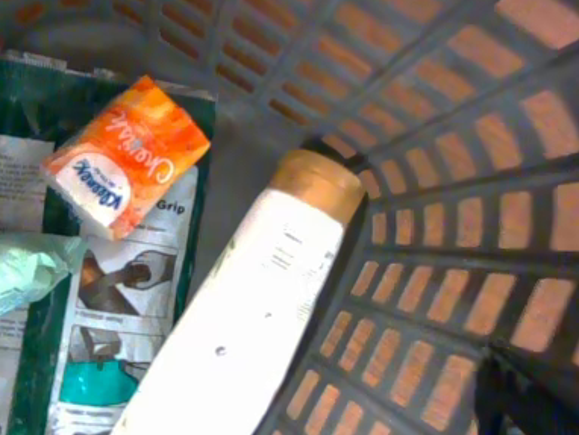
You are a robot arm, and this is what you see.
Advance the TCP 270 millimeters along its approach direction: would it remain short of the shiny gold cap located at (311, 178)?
No.
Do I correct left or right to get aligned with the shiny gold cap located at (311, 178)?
My answer: right.
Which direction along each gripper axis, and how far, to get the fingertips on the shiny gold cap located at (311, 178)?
Shift 48 millimeters to the right, 26 millimeters down and 166 millimeters forward.
